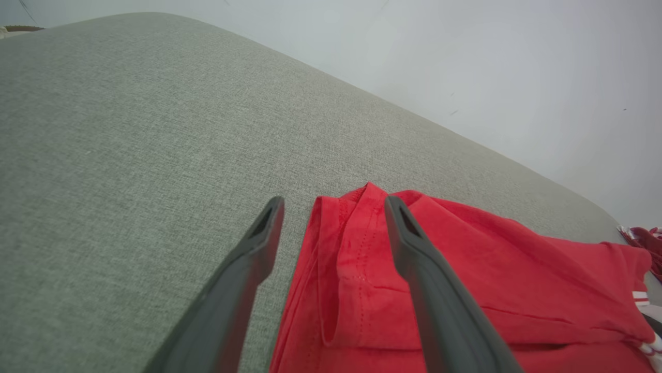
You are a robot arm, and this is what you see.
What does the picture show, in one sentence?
A robot gripper's two dark fingers are held over a rumpled red cloth on a grey textured surface.
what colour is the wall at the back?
Pale grey-white
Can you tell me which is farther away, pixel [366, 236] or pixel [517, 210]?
Pixel [517, 210].
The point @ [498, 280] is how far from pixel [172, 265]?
~226 mm.
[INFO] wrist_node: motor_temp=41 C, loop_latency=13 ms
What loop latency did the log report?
13 ms
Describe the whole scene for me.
A bright red piece of cloth lies partly folded on a large grey fabric-like surface, with a pale wall behind it. Two dark gripper fingers reach in from the bottom edge, with the right one overlapping the cloth. Part of something dark red and patterned is visible at the far right.
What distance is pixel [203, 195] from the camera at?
~150 mm.
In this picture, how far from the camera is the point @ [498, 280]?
~195 mm.
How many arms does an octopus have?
Eight
